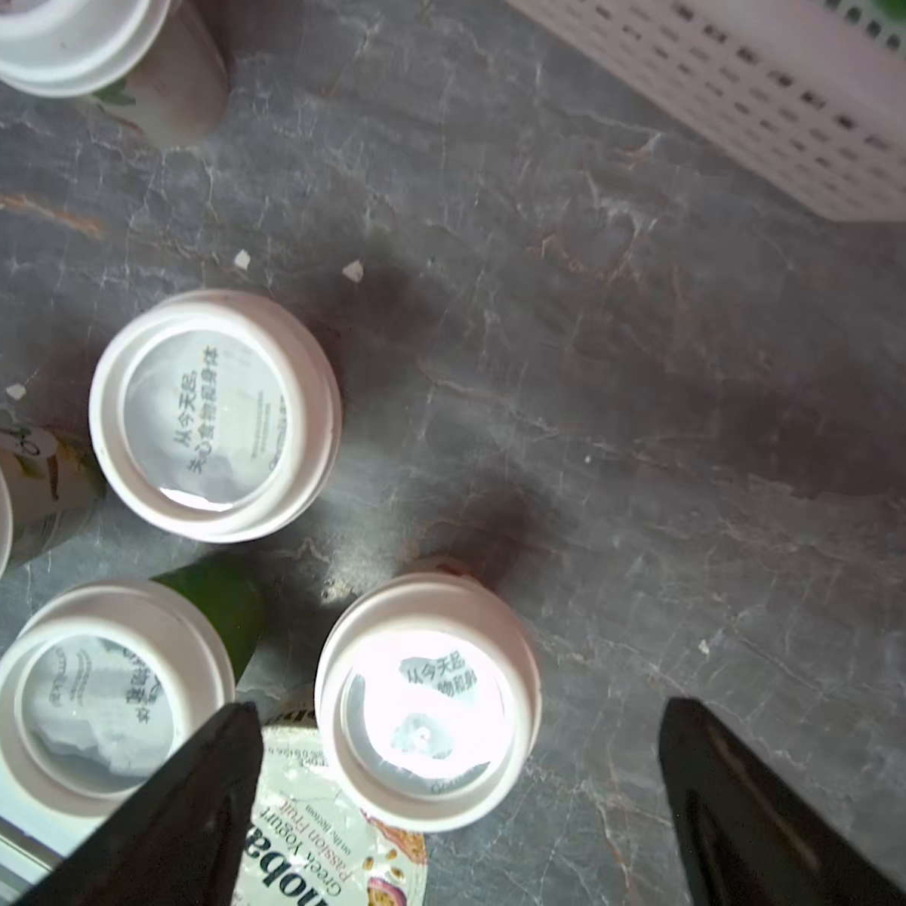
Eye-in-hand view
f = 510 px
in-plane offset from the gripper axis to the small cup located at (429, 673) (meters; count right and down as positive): -0.008, 0.041
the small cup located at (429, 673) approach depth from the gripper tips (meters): 0.048
